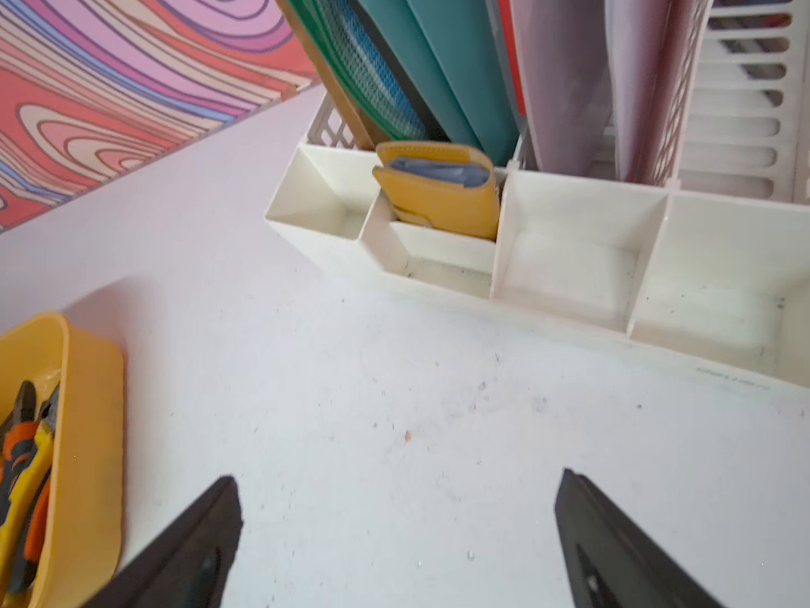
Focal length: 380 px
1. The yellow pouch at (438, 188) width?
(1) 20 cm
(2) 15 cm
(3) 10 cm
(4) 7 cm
4
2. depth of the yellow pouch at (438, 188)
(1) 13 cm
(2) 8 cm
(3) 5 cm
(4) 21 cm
4
